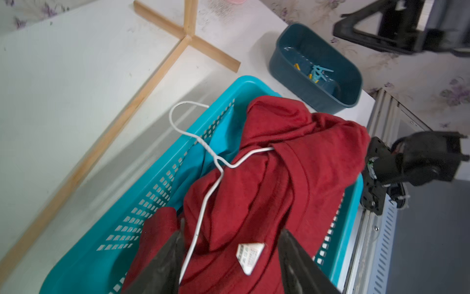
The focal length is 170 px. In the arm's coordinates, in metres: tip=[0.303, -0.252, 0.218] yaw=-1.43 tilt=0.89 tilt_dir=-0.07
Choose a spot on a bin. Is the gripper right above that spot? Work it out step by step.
Bin: at (300, 88)
Where the gripper would land: (214, 230)
Gap right in the picture ~ 0.224 m
Gap up in the picture ~ 0.293 m
Picture right, in the arm's axes = (cos(yaw), sin(yaw)) = (cos(-1.43), sin(-1.43)) = (0.140, -0.990)
Picture up, in the arm's axes = (-sin(yaw), cos(yaw)) = (0.990, 0.140)
Move = gap right * picture right + gap up * picture up = 0.224 * (0.140, -0.990) + 0.293 * (0.990, 0.140) = (0.321, -0.181) m
Goal = tip + move = (0.303, -0.252) + (0.321, -0.181) = (0.624, -0.433) m
Length of the move = sqrt(0.321**2 + (-0.181)**2) = 0.369 m
Lined up (within 0.02 m)? 0.369 >= 0.02, so no
